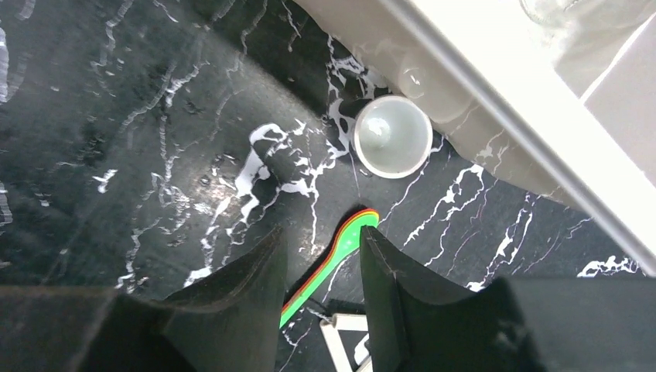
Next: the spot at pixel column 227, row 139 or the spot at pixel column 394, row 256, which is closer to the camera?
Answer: the spot at pixel column 394, row 256
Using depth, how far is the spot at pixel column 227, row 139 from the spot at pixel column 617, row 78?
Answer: ~229 mm
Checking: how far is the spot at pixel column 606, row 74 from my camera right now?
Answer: ~196 mm
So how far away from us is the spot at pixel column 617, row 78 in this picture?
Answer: ~189 mm
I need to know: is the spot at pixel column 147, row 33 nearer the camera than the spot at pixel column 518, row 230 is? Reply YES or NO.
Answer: YES
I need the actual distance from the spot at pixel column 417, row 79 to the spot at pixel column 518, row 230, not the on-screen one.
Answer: ~162 mm
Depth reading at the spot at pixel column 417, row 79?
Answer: ~171 mm
